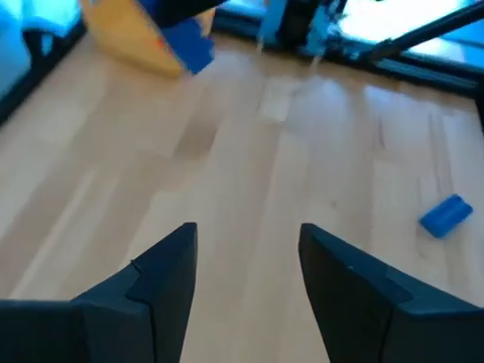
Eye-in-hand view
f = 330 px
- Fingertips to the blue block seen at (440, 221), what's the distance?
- 42.1 cm
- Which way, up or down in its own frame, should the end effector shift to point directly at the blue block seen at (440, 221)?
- down
